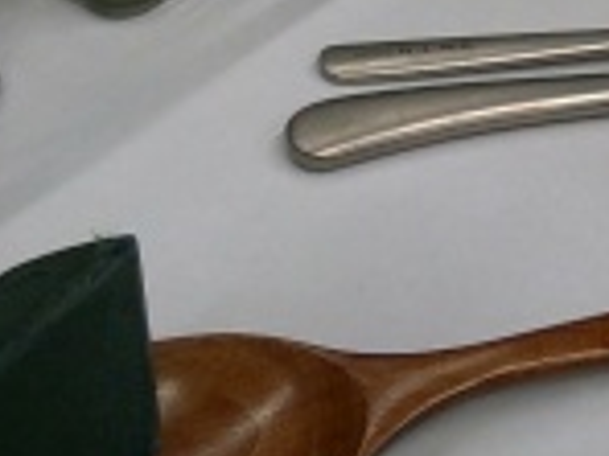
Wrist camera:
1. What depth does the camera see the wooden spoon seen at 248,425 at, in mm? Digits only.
150
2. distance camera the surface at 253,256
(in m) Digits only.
0.187
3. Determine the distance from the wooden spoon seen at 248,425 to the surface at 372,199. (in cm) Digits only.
6.4
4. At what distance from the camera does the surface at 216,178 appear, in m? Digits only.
0.203
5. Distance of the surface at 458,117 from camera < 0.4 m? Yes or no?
Yes.
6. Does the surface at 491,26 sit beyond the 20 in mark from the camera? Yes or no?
No.
